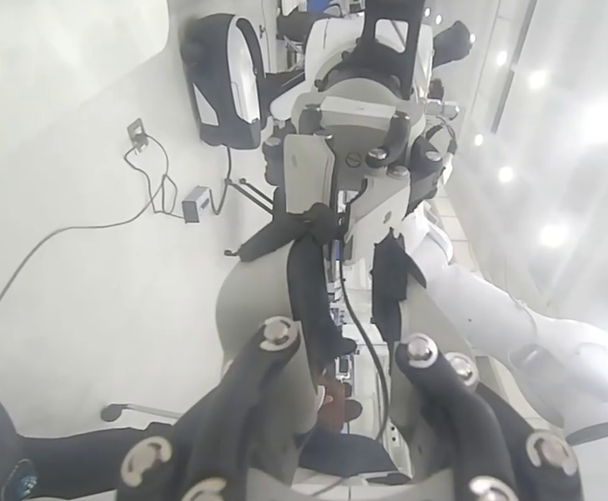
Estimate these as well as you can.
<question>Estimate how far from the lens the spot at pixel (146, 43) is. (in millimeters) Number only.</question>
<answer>408</answer>
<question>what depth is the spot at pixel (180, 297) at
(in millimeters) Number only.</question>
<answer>2199</answer>
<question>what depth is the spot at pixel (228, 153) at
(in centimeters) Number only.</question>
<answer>294.2</answer>
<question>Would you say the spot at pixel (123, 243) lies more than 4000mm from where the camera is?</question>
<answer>No</answer>
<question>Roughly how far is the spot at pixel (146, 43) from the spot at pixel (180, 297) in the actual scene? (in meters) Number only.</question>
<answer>1.919</answer>
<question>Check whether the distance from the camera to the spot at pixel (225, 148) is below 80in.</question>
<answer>No</answer>
